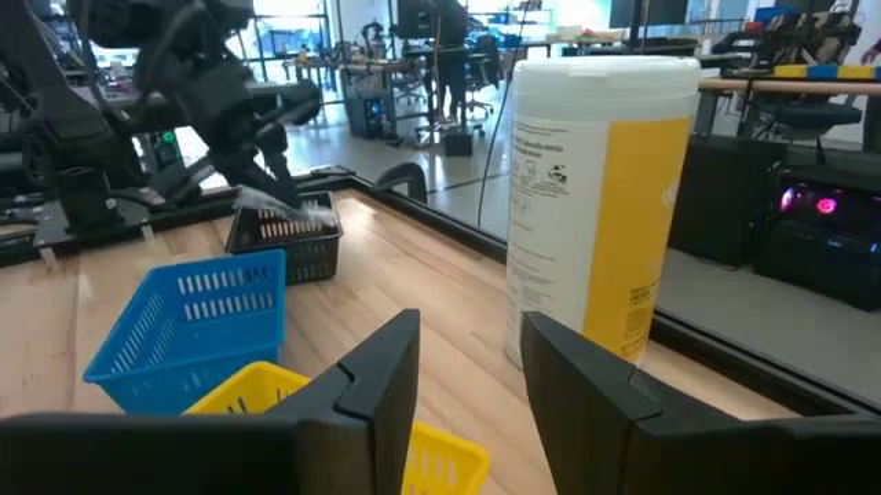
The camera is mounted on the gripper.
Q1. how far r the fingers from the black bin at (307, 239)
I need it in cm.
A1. I'd put it at 36.4 cm.

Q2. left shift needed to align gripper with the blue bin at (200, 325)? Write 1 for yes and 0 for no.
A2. 1

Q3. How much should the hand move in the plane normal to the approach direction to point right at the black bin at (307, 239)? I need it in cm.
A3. The sideways and vertical offset from the gripper's axis to the black bin at (307, 239) is 13.9 cm to the left and 9.1 cm down.

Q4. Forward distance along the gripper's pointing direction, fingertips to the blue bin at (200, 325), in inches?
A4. Looks like 10.0 in.

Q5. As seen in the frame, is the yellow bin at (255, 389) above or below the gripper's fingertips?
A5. In the frame, the yellow bin at (255, 389) is below the gripper's fingertips.

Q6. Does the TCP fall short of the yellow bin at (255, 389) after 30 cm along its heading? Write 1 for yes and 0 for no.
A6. 0

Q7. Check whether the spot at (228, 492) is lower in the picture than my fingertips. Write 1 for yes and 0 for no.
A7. 1.

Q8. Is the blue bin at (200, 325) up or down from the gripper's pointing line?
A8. To aim directly at the blue bin at (200, 325), the end effector must shift, in its own frame, down.

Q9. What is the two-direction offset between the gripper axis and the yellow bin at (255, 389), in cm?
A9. Move the gripper 11.6 cm to the left and 11.0 cm down.

